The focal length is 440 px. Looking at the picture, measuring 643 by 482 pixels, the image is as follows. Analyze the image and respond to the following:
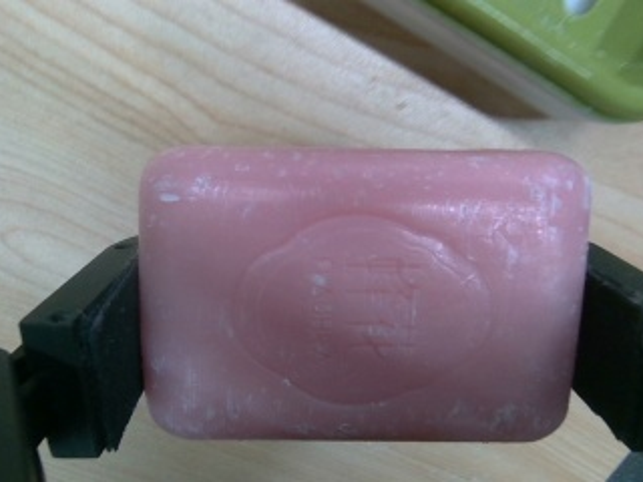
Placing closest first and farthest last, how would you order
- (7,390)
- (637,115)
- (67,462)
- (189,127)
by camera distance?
(7,390) → (637,115) → (189,127) → (67,462)

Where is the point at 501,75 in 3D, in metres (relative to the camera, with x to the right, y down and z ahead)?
(0.054, -0.049, 0.129)

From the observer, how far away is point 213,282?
68 mm

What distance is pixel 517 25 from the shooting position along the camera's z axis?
0.320ft

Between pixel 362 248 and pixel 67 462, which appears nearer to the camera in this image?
pixel 362 248

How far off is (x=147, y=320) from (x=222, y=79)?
8.4 centimetres

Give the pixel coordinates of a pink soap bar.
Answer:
[364, 292]

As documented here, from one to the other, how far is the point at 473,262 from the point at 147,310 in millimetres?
53

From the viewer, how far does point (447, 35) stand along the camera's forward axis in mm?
117

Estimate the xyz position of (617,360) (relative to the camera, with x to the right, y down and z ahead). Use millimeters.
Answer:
(48, 19, 70)

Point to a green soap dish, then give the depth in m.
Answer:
(621, 51), 0.125 m

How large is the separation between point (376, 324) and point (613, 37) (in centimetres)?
12.1

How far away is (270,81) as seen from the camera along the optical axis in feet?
0.43

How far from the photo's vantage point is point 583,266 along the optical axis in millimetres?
69

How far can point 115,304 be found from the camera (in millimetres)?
66

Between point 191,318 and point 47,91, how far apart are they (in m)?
0.10

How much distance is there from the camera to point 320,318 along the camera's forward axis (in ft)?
0.23

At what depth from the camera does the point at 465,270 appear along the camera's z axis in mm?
67

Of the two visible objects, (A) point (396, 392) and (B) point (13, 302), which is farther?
(B) point (13, 302)
